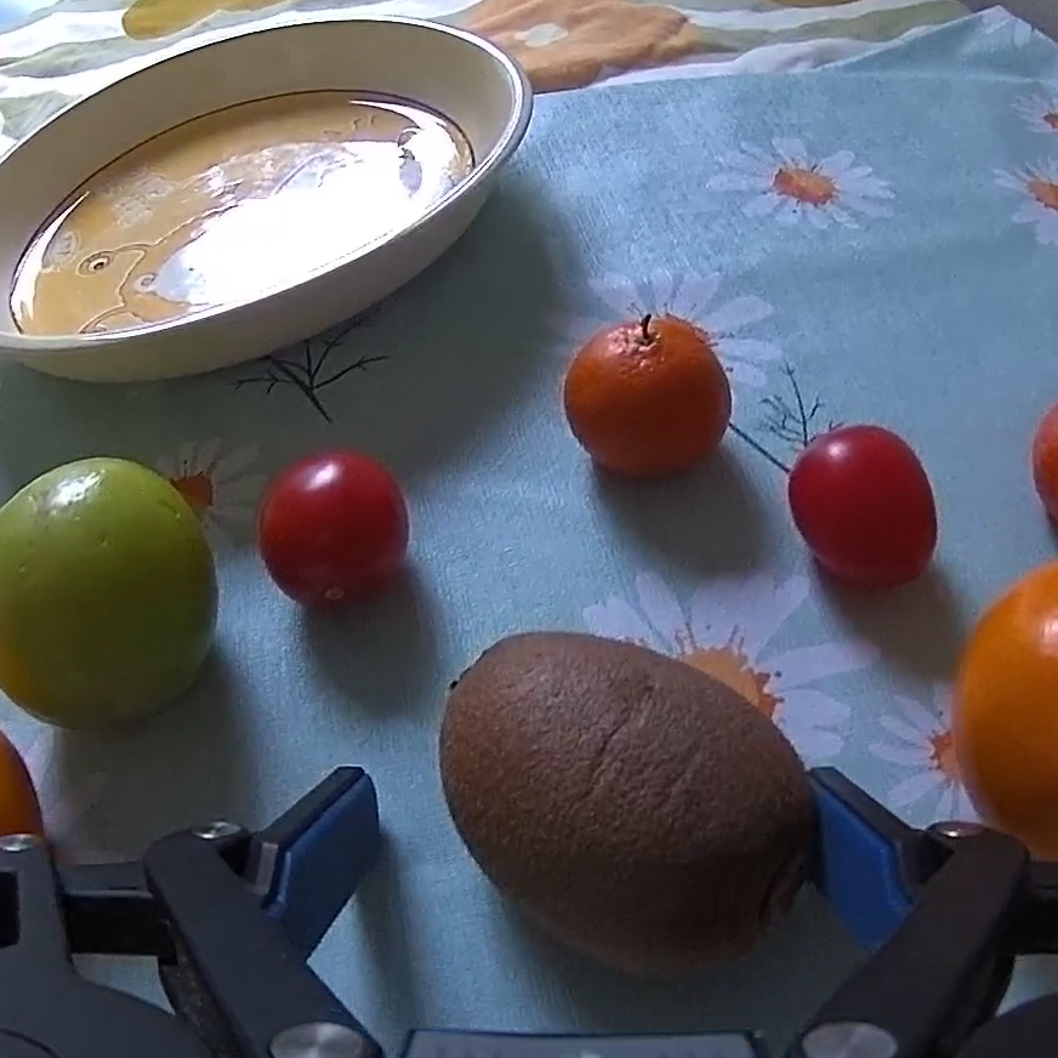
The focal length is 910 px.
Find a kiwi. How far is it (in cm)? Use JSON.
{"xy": [618, 790], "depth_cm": 13.1}
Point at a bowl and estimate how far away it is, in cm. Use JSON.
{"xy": [261, 182], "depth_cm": 28.1}
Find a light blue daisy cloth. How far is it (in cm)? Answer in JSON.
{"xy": [934, 237], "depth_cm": 26.5}
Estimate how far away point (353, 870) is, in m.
0.129
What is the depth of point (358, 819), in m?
0.136
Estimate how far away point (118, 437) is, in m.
0.223
